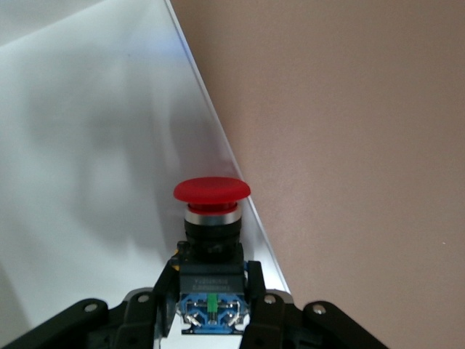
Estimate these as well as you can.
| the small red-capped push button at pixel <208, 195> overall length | 36 mm |
